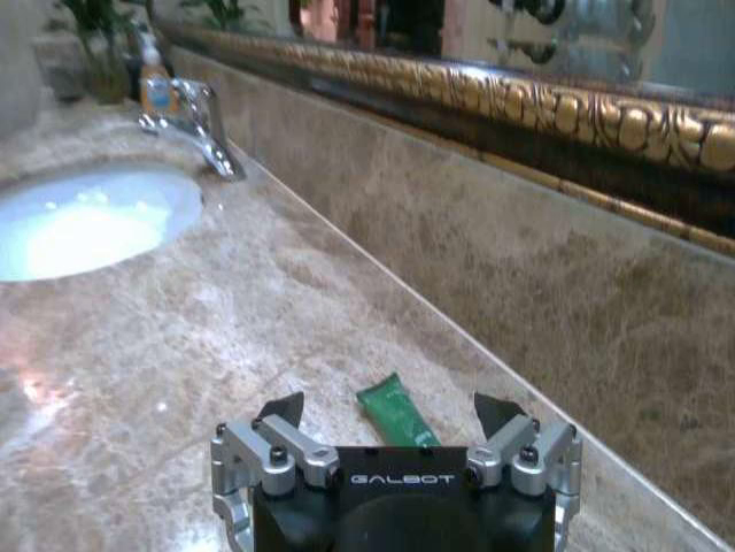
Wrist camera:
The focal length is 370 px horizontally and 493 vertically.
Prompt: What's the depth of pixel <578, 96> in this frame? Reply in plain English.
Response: The camera sees pixel <578, 96> at a depth of 23.1 centimeters.

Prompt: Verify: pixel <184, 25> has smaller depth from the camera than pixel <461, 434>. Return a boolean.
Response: False

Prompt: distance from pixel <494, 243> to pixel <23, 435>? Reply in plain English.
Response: A string stretched from pixel <494, 243> to pixel <23, 435> would measure 37.5 centimeters.

